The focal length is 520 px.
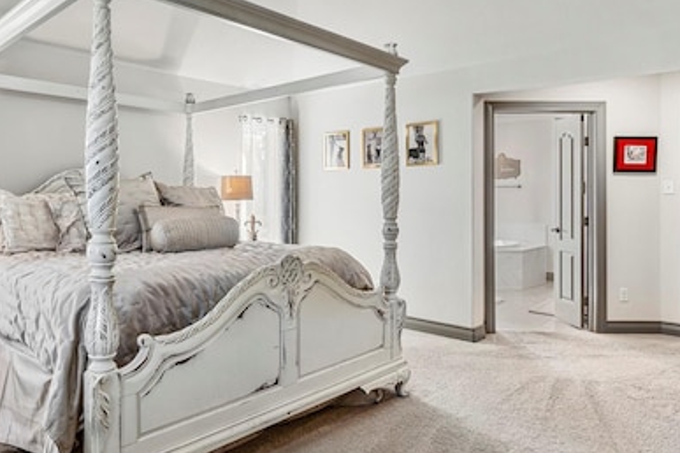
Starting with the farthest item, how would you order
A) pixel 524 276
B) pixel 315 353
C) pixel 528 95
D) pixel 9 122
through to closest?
1. pixel 524 276
2. pixel 528 95
3. pixel 9 122
4. pixel 315 353

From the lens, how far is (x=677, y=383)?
147 inches

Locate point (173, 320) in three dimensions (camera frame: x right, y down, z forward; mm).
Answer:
(-706, 390, 2125)

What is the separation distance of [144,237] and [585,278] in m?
3.90

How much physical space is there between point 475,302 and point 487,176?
108cm

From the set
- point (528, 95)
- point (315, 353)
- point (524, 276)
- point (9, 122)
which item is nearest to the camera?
point (315, 353)

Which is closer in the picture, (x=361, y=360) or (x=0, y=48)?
(x=0, y=48)

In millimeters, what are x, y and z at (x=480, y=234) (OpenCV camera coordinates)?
(1163, 48, 4587)

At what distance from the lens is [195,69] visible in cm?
477

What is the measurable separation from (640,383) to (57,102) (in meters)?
4.62

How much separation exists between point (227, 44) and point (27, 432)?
3.65 meters

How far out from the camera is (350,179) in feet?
17.4

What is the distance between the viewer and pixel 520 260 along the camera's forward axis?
23.1 feet

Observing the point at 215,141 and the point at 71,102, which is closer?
the point at 71,102

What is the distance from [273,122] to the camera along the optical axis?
548cm

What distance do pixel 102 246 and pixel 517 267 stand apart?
6.13m

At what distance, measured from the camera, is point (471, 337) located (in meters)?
4.52

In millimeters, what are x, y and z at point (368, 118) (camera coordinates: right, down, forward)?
(259, -1089, 5134)

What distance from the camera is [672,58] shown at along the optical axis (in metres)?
3.57

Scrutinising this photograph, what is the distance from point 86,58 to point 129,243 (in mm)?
1760

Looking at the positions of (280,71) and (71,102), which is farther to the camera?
(280,71)

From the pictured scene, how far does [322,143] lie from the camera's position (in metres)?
5.50

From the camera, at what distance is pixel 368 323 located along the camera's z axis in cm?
313
